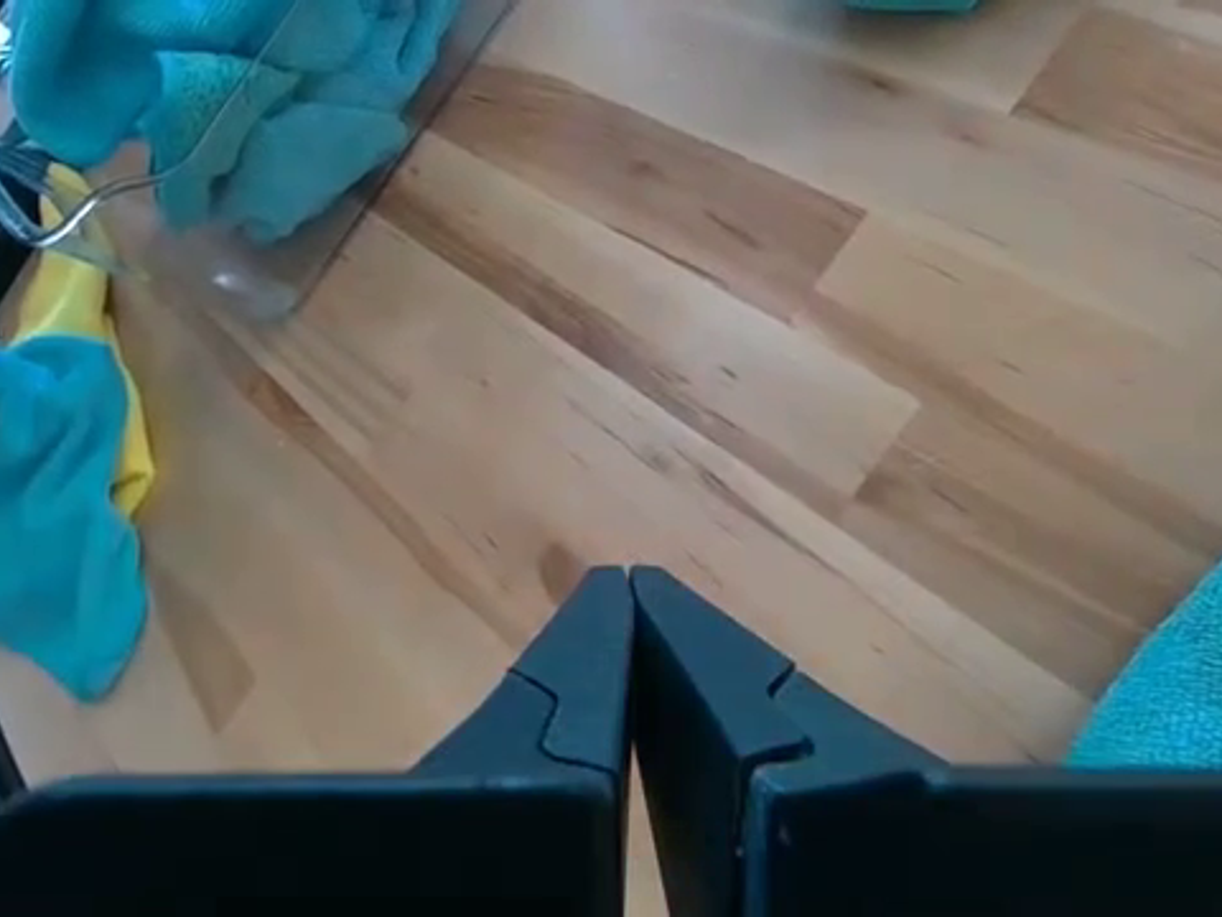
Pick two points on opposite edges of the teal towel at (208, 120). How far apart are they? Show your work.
Real span ≈ 15.4 cm
Endpoints: (19, 120), (400, 120)
Span in the image = 400 − 19 = 381 px
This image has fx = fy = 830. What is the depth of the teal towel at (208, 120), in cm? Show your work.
Depth = focal length × real span ÷ span in the image = 830 × 15.4 ÷ 381 = 33.5 cm
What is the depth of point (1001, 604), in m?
0.218
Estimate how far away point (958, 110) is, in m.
0.257
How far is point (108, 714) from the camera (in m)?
0.377
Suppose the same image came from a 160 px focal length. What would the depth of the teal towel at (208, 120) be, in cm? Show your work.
Depth = focal length × real span ÷ span in the image = 160 × 15.4 ÷ 381 = 6.5 cm
